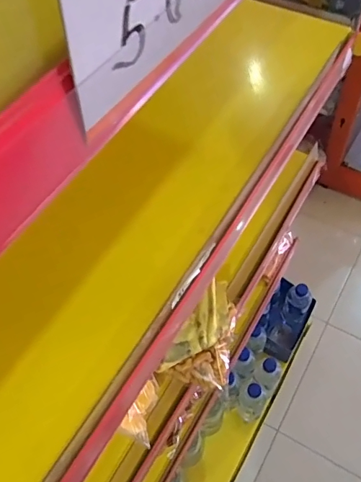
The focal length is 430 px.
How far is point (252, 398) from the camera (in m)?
1.015
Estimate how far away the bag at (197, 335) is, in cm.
54.2
